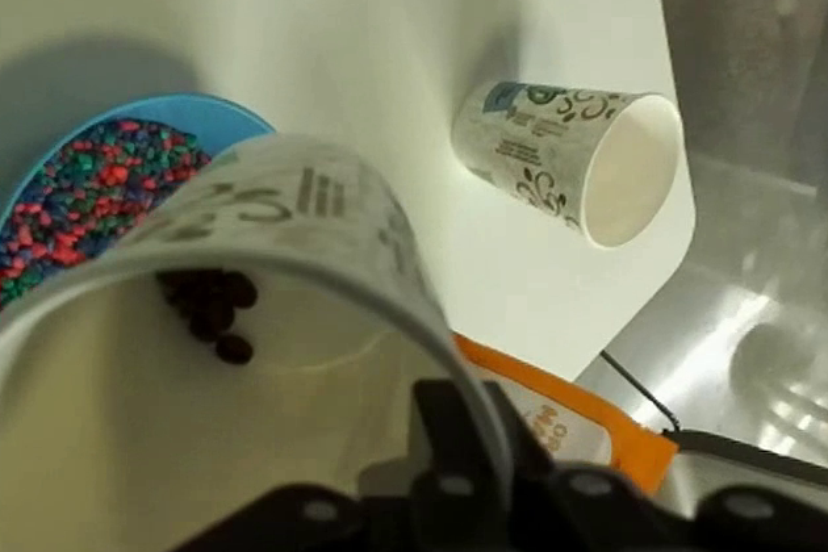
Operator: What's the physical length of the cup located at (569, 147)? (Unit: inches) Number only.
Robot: 5.0
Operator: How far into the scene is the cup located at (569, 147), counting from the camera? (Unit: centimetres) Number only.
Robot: 52.1
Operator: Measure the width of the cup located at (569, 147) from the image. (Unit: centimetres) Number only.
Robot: 7.1
